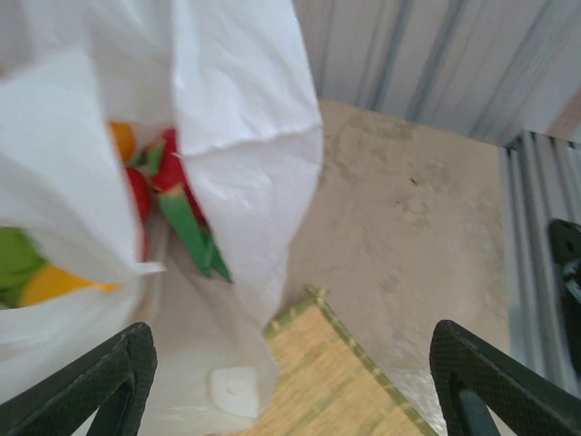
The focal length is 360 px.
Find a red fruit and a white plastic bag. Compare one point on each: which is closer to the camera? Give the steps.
Red fruit: pixel (140, 186), depth: about 36.5 cm
White plastic bag: pixel (216, 68), depth: about 17.0 cm
Depths: 17.0 < 36.5
Closer: white plastic bag
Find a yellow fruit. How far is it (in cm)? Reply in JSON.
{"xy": [123, 135], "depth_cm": 35.8}
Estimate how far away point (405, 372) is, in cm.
31.0
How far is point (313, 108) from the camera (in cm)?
16.5
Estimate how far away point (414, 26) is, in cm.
54.2
